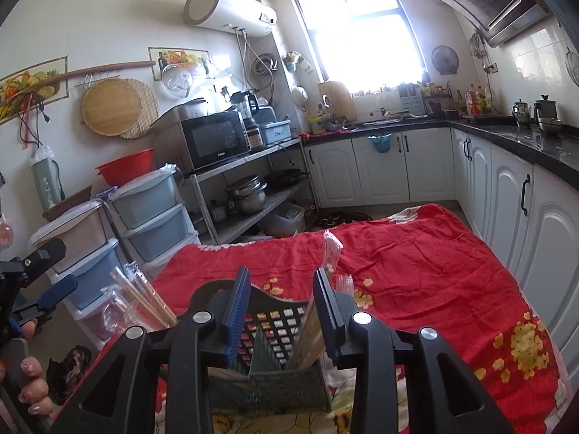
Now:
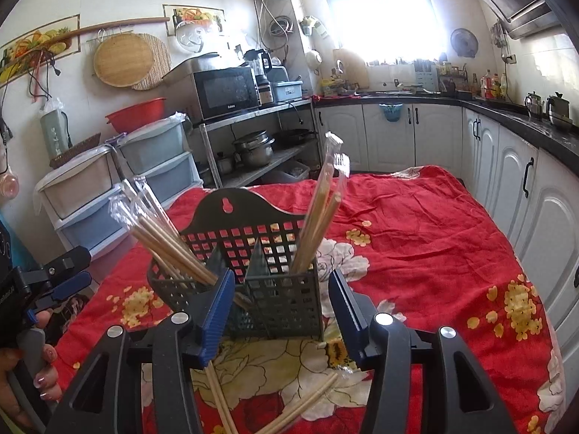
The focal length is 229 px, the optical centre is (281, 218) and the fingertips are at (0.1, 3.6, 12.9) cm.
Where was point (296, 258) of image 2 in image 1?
[298, 346]
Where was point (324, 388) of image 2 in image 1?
out of view
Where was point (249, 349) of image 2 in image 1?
[260, 424]
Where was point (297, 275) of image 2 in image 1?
[301, 371]
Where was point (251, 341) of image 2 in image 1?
[260, 415]
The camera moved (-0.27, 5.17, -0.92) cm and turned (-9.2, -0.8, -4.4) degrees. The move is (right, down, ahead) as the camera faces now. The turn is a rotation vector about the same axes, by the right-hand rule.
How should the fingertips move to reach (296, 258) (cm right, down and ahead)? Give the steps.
Same point in image 1: (298, 346)
Lens distortion: too large to triangulate
Estimated depth ~ 18.2 cm
Right of the camera = (x - centre x) * depth / focal length = (296 - 281) * 18.2 / 229 = 1.2 cm
Down from the camera = (y - centre y) * depth / focal length = (258 - 218) * 18.2 / 229 = 3.2 cm
From the fingertips = (right, down, depth) - fingertips = (1.2, 3.2, 18.2) - (0.1, 3.6, 12.9) = (1.1, -0.4, 5.3) cm
Between the fingers? no
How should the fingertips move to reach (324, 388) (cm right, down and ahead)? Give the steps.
Same point in image 1: out of view, so can't triangulate
Estimated depth ~ 17.0 cm
Right of the camera ~ 4.1 cm
Down from the camera ~ 16.1 cm
From the fingertips = (right, down, depth) - fingertips = (4.1, 16.1, 17.0) - (0.1, 3.6, 12.9) = (4.0, 12.5, 4.1) cm
Between the fingers? no
